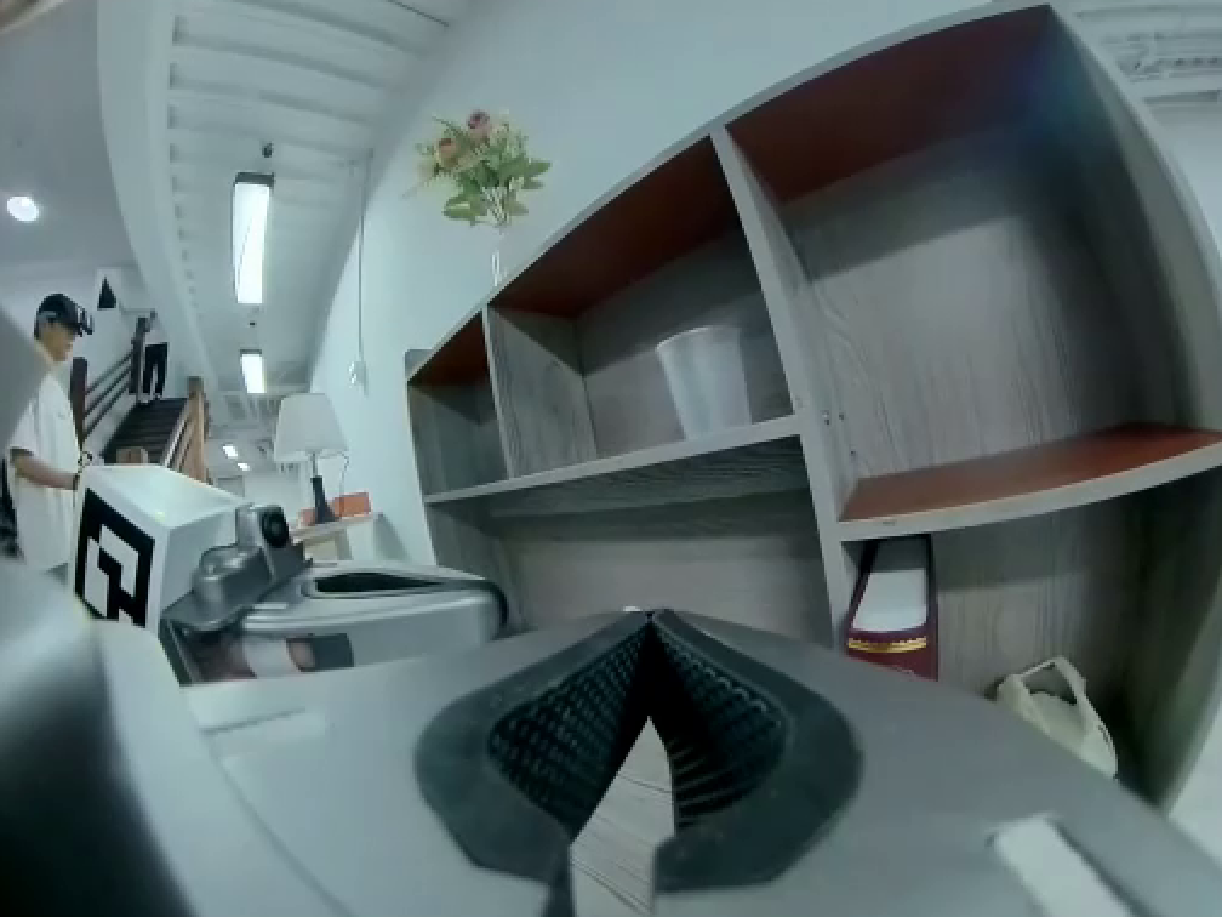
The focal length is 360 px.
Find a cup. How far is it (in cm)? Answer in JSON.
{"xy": [704, 379], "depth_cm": 26.3}
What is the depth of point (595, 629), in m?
0.093
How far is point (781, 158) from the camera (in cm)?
24.3
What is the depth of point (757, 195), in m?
0.220
